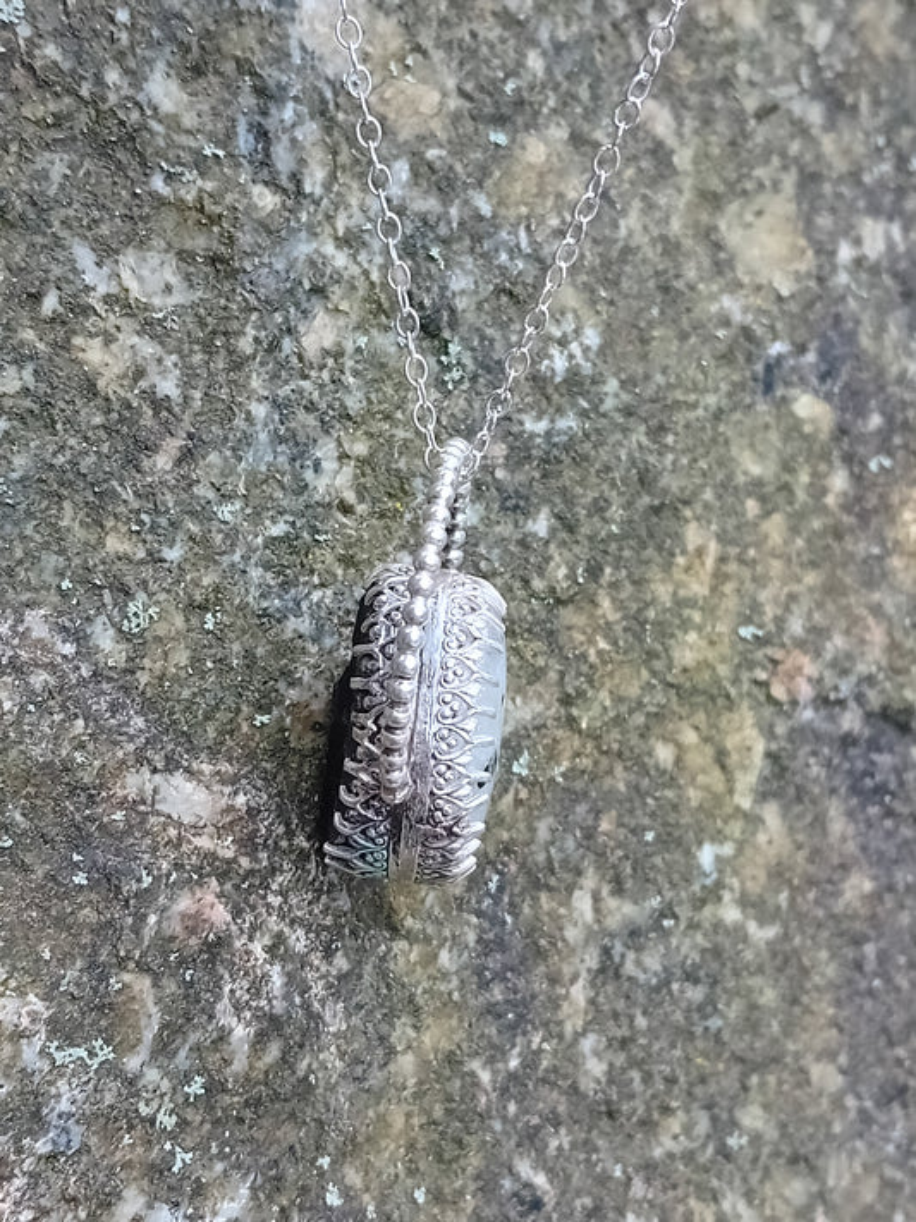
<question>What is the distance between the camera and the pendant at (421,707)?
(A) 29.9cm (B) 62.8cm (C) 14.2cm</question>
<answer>(C) 14.2cm</answer>
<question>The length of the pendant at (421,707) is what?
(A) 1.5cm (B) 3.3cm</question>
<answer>(B) 3.3cm</answer>
